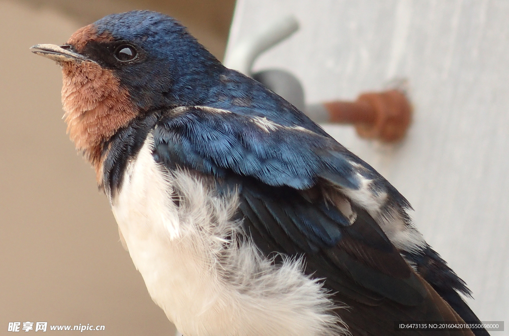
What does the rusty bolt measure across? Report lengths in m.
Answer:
0.012 m
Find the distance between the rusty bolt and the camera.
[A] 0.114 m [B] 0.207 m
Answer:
[B]
